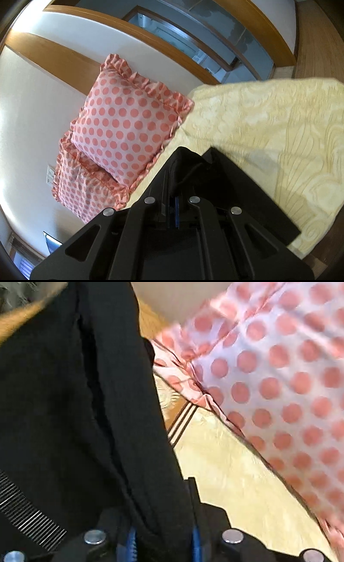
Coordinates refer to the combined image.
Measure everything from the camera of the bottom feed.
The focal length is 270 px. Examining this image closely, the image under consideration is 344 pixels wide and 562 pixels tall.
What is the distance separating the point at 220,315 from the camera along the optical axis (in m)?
0.352

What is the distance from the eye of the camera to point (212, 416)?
1.217 feet

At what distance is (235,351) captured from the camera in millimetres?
332

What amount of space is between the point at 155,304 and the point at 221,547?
47.0 cm

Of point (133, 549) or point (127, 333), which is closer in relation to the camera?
point (133, 549)

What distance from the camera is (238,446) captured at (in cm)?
36.8

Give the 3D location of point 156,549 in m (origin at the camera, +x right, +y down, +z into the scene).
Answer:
(-0.005, 0.044, 0.086)

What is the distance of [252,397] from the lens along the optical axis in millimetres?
339

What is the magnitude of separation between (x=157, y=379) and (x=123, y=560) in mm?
293

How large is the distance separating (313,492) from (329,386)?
0.549ft

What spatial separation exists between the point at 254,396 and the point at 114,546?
29.7 centimetres

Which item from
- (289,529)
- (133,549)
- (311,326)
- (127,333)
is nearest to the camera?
(133,549)

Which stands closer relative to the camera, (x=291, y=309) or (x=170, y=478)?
(x=170, y=478)

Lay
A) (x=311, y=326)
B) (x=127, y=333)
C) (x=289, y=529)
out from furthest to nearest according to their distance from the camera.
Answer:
(x=289, y=529), (x=311, y=326), (x=127, y=333)

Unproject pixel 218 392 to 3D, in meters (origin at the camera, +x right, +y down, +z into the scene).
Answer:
(0.064, -0.040, 0.367)

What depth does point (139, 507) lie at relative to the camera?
90mm

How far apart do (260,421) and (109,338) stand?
0.291 metres

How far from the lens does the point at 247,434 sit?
367 millimetres

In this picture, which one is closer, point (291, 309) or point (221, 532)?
point (221, 532)

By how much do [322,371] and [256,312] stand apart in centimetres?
11.7

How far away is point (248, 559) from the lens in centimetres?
6.7

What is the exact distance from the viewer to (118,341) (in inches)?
3.79

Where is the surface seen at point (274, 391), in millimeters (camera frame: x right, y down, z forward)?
(131, -39, 322)
